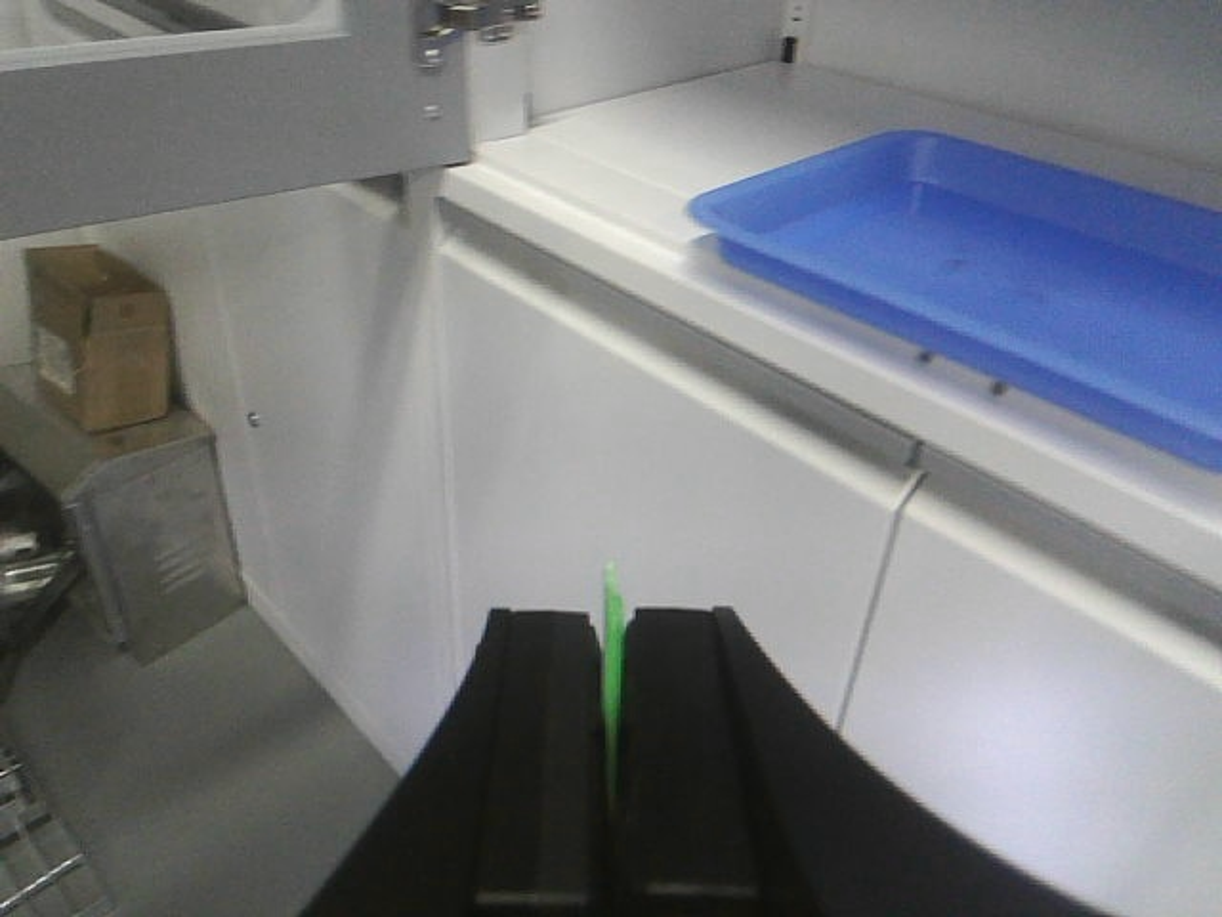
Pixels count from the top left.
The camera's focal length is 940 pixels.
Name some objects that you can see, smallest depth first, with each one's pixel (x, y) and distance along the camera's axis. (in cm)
blue plastic tray: [1093, 297], 55.5 cm
cardboard box: [104, 331], 128.9 cm

